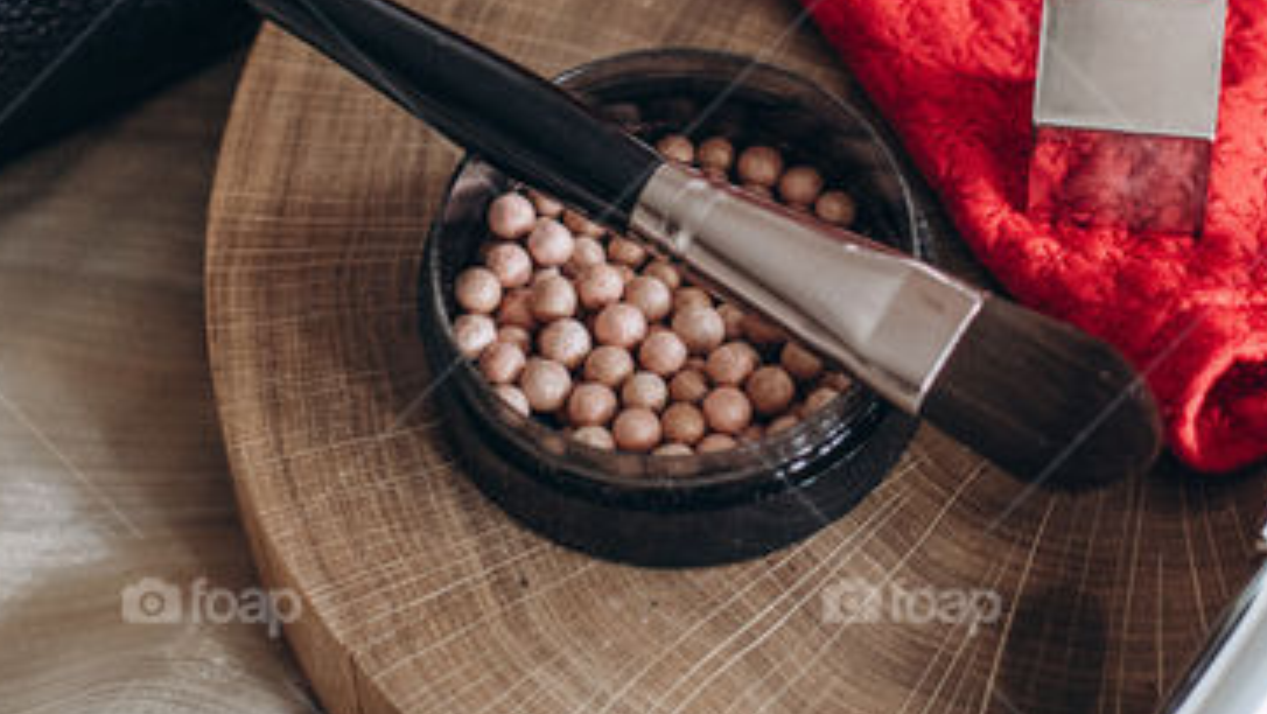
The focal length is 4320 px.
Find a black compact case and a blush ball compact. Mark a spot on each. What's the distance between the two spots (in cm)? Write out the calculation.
Black compact case: pixel (645, 484), depth ≈ 52.1 cm
Blush ball compact: pixel (659, 337), depth ≈ 53.8 cm
Gap in the image plane ≈ 1.6 cm
Depth gap = 53.8 - 52.1 = 1.7 cm
Distance = √(gap in the image plane² + depth gap²) = √(1.6² + 1.7²) = 2.3 cm
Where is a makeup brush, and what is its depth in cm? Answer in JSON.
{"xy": [747, 243], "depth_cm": 52.2}
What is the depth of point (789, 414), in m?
0.536
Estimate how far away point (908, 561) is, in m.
0.539
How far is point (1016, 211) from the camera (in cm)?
55.7
